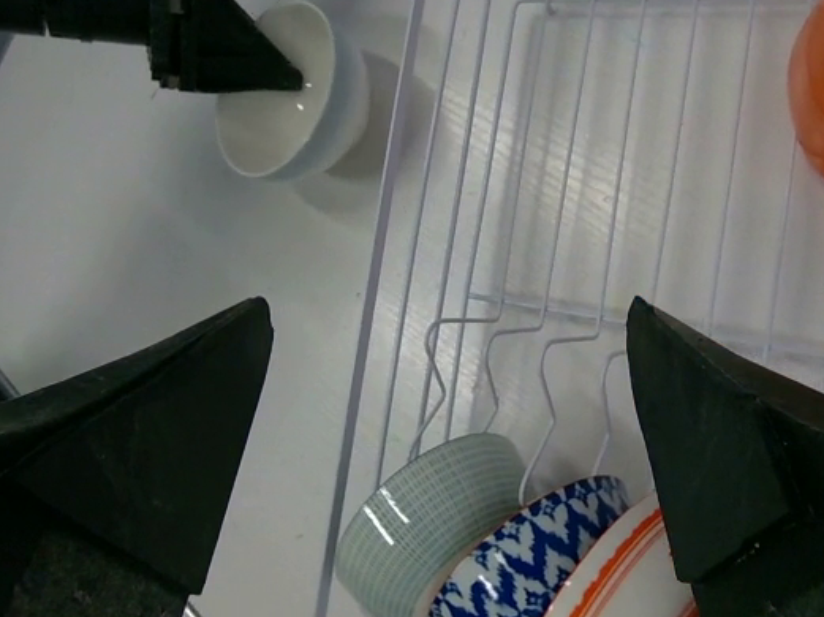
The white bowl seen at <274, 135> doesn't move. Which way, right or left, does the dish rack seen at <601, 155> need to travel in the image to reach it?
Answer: left
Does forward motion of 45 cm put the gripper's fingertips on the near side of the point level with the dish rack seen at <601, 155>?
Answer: No.
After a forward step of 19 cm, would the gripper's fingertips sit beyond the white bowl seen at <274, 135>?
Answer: No.
